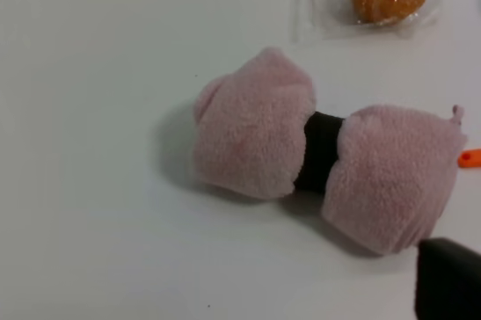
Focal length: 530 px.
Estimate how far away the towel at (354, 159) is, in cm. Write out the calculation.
Real size: about 17.9 cm
Opposite edges: (194, 108), (450, 190)
Apparent size = sqrt((450 - 194)^2 + (190 - 108)^2) = 269 px
Depth = focal length * real size / apparent size = 530 * 17.9 / 269 = 35.3 cm
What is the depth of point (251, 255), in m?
0.383
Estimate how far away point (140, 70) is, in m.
0.510
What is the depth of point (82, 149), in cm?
45.4
